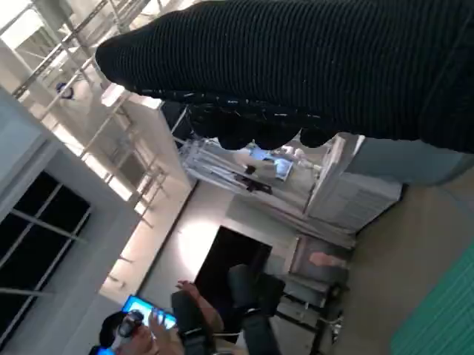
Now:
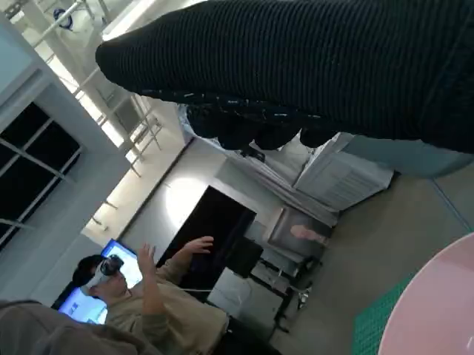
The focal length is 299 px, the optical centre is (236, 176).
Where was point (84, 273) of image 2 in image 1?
[108, 333]
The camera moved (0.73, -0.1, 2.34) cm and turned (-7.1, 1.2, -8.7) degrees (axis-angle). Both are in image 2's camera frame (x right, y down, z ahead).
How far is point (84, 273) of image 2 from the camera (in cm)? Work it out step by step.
In image 1: (108, 333)
Lens distortion: small
Corrected for the turn = (108, 333) rotated by (7.1, -1.2, 8.7) degrees = (89, 270)
Shift in x = 89 − 84 = 5 px, too small to triangulate
Estimated depth ≈ 121.9 cm
